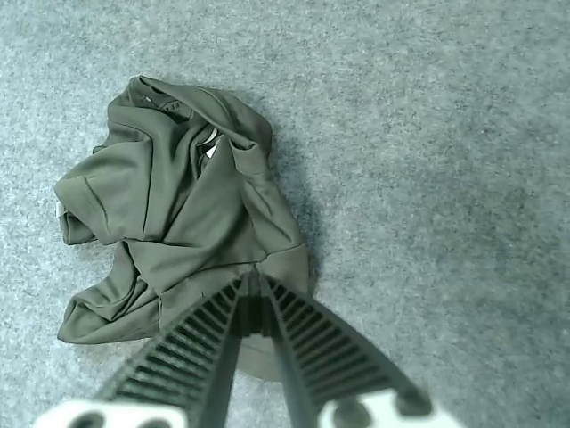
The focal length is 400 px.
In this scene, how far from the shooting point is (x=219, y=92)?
30.2cm

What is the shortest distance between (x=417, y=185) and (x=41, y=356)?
1.069 feet

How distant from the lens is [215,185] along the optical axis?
11.44 inches

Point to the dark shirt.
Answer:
[177,223]

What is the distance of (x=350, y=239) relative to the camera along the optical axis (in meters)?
0.300

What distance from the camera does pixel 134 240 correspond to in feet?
0.965

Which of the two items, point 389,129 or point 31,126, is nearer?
point 389,129

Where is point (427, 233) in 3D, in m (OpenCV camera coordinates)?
(0.104, 0.013, 0.293)

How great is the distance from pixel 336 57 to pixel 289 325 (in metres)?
0.273

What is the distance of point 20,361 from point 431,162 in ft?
1.190

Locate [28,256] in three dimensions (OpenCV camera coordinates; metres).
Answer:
(-0.216, 0.035, 0.342)

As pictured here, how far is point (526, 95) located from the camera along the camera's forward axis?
29.7 centimetres

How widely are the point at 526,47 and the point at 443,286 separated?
19.1 centimetres

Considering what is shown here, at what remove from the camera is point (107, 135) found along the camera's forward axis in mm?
347

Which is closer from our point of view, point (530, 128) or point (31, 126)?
point (530, 128)

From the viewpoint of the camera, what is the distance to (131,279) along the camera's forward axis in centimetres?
30.2

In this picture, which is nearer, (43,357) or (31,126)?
(43,357)

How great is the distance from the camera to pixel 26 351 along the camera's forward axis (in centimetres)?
32.8
